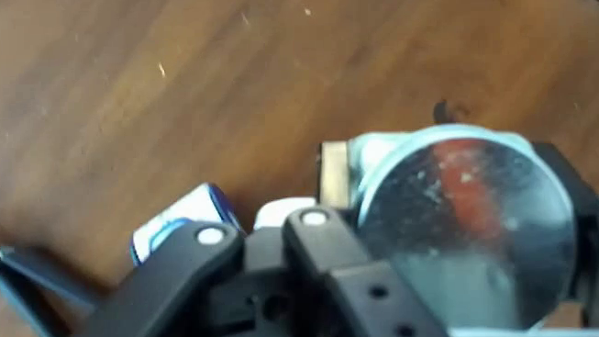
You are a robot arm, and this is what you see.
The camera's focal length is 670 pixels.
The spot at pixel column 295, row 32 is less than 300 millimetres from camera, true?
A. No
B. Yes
A

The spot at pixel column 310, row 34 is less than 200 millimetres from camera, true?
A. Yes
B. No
B

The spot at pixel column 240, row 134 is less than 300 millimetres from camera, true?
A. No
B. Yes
A

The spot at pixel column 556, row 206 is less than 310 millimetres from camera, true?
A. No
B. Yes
B

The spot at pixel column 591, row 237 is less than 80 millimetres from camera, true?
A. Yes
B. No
B

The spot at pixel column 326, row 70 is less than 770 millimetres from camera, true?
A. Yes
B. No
A

